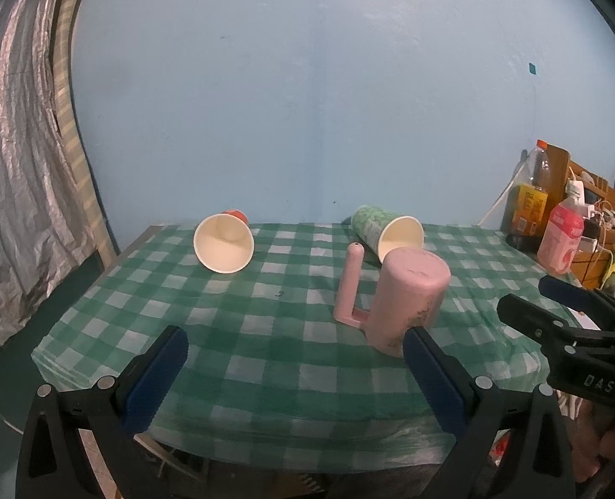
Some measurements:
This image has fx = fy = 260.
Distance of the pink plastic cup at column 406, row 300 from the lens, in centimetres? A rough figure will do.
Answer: 21cm
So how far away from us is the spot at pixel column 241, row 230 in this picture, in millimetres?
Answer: 364mm
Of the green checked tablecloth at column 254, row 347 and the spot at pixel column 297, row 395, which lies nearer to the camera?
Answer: the spot at pixel column 297, row 395
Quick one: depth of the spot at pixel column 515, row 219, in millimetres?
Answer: 508mm
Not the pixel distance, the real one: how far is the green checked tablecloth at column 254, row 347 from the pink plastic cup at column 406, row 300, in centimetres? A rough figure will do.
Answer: 16cm
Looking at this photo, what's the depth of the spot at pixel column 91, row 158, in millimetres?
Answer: 424mm
